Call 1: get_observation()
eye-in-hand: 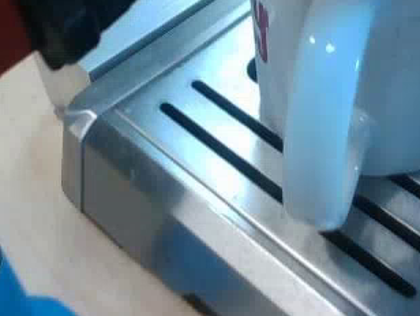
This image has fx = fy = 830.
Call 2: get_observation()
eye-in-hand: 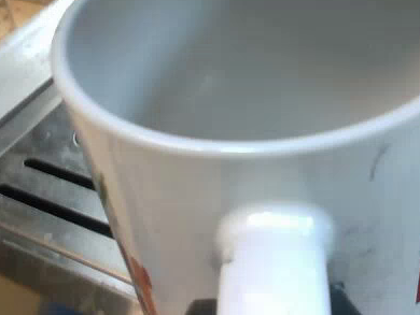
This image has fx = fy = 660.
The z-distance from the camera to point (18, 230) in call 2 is 23.7 cm.
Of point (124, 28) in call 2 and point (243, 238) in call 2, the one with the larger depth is point (124, 28) in call 2.
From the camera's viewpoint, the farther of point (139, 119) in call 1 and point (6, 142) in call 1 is point (6, 142) in call 1.
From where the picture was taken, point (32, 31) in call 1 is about 13.1 cm away.
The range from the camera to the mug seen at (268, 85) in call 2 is 17.0 cm.
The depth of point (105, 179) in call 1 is 29.9 cm.
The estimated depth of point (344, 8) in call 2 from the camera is 15.3 cm.
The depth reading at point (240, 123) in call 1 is 29.0 cm.
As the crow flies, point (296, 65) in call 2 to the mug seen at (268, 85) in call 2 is 0.9 cm.
